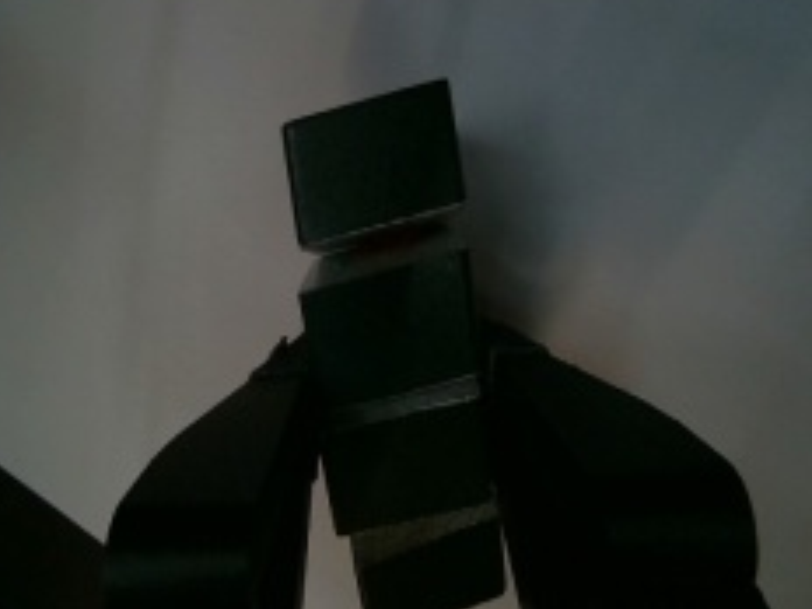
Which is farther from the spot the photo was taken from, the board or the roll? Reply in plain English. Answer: In terms of distance to the camera, between the board and the roll the larger belongs to the board.
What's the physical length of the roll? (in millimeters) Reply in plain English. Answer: The span of the roll along its longest direction is 34 mm.
